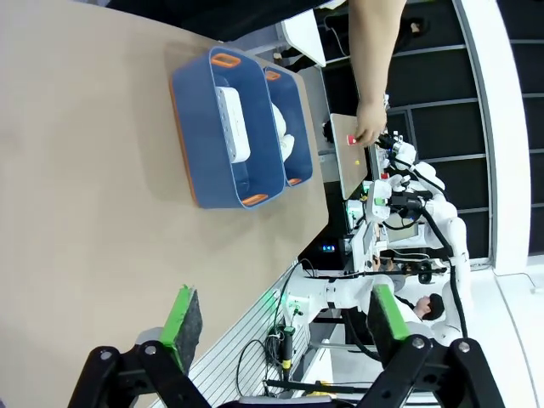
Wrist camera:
- distance from camera to the point at (507, 250) (centimetres): 340.1
- distance from camera to the point at (418, 125) (centimetres): 386.0
- distance from camera to the point at (304, 348) (centimetres): 126.6
- distance from camera to the point at (101, 181) (centimetres): 35.6
- distance from camera to the point at (92, 177) (centimetres): 34.4
- distance from camera to the point at (155, 53) (centimetres): 44.7
- the point at (29, 88) → the point at (101, 181) length (centimetres): 15.6
